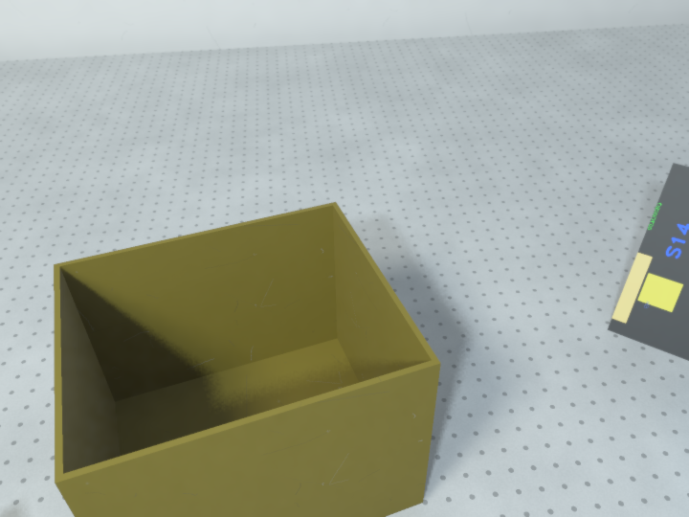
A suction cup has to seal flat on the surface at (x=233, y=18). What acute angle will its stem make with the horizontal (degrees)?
Around 0°.
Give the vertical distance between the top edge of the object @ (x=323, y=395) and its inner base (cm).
Around 8.4 cm.
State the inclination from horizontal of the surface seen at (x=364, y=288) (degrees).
Around 90°.
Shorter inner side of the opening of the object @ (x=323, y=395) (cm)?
Around 9.5 cm.
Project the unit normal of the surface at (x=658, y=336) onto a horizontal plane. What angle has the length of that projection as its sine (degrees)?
Around 59°.
